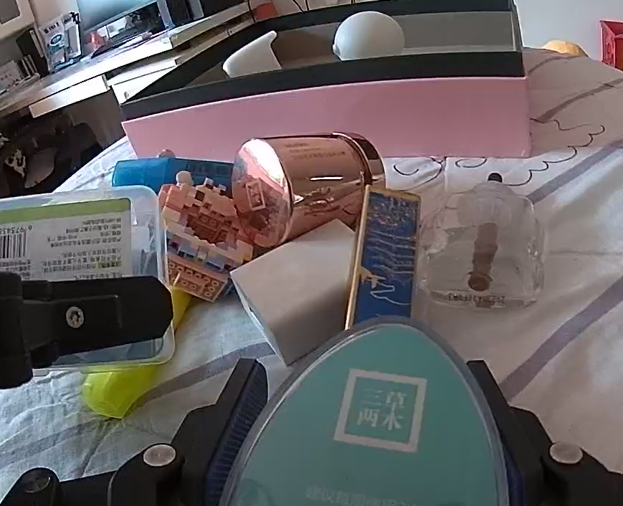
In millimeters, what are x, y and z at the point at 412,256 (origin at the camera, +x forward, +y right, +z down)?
(138, 32, 1)

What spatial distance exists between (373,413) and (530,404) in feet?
0.200

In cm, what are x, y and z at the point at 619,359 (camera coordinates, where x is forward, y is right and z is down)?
(10.9, 9.3, 3.3)

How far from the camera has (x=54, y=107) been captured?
1.343m

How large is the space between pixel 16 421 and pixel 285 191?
155mm

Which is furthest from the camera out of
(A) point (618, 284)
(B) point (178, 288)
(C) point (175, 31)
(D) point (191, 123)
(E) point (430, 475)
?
(C) point (175, 31)

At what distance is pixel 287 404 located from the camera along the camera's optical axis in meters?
0.082

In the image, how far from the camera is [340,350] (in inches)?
3.49

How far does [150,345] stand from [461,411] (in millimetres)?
85

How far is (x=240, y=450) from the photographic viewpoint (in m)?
0.075

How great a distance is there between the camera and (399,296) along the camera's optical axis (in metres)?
0.130

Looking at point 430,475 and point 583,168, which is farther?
point 583,168

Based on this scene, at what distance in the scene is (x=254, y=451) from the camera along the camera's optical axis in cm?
7.5

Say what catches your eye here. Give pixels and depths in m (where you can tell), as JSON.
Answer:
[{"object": "slim blue-and-gold box", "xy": [386, 251], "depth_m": 0.138}, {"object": "rose-gold jar", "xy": [310, 193], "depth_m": 0.171}, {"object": "clear glass bottle", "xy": [482, 251]}, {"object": "teal egg-shaped package", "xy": [368, 494], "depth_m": 0.066}, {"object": "white block", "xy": [296, 294], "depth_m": 0.148}]

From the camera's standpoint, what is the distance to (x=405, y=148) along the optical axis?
0.236 metres

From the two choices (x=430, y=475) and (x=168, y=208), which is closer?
(x=430, y=475)

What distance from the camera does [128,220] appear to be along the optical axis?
0.136 m

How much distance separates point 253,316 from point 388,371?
3.43 inches
